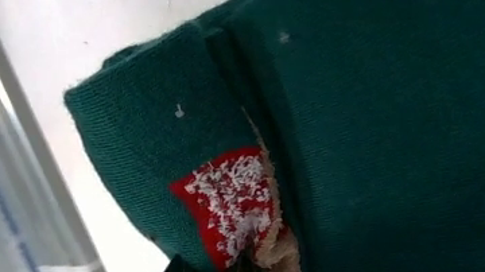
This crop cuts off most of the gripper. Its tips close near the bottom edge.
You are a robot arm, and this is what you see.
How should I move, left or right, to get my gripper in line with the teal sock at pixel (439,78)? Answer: right
